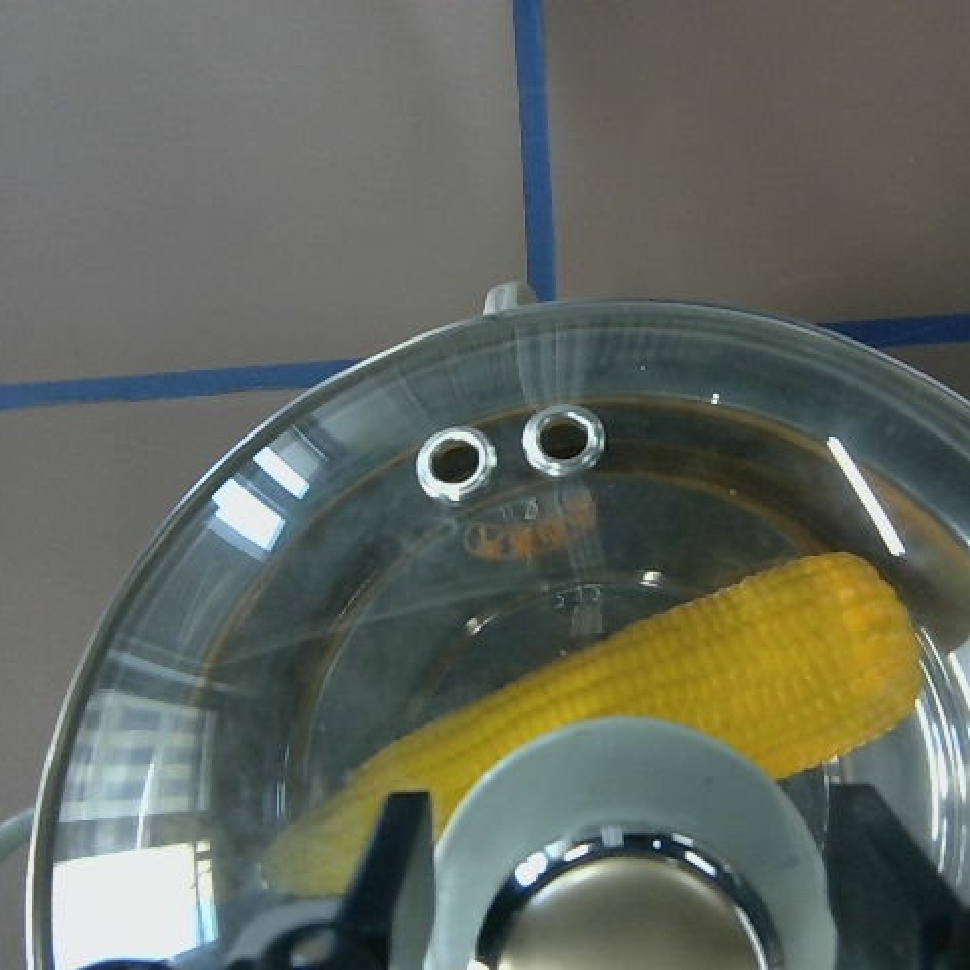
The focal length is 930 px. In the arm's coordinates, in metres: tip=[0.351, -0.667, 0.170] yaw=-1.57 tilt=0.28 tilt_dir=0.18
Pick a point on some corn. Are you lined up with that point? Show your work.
Corn: pixel (791, 665)
Where the gripper would land: (627, 829)
Gap right in the picture: about 0.042 m
Gap up in the picture: about 0.026 m
Picture right, in the arm's axes = (cos(yaw), sin(yaw)) = (cos(-1.57), sin(-1.57)) = (0.001, -1.000)
Picture up, in the arm's axes = (-sin(yaw), cos(yaw)) = (1.000, 0.001)
Move = gap right * picture right + gap up * picture up = 0.042 * (0.001, -1.000) + 0.026 * (1.000, 0.001) = (0.026, -0.042) m
New position = tip + move = (0.351, -0.667) + (0.026, -0.042) = (0.377, -0.709) m
Distance to move = sqrt(0.026^2 + (-0.042)^2) = 0.049 m
Lined up (within 0.02 m)? 0.049 >= 0.02, so no
